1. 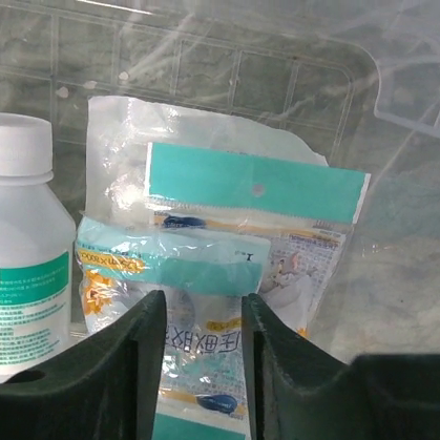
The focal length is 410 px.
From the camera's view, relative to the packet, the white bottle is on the left.
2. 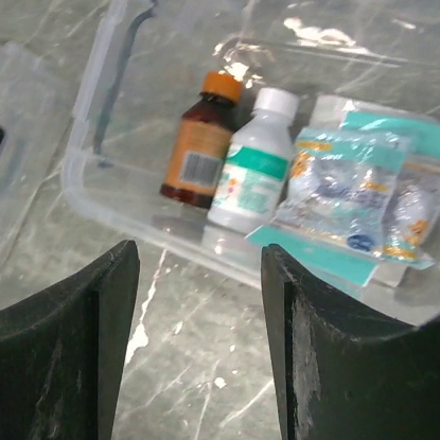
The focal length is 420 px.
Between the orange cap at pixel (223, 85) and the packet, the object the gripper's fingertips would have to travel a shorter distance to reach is the packet.
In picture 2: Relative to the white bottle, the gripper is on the left.
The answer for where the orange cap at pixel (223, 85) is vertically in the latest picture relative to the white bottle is up.
